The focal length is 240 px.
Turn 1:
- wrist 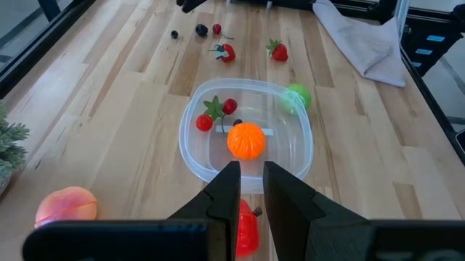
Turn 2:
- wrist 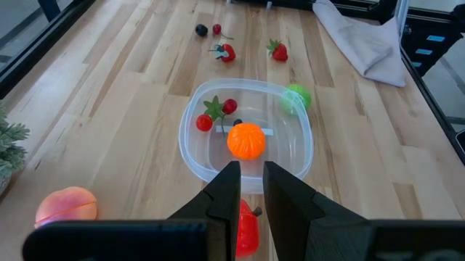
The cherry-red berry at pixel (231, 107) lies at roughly 361 mm from the camera.
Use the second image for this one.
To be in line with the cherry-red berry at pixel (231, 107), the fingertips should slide 17 mm left.
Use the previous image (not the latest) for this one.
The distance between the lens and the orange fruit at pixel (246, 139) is 312 mm.
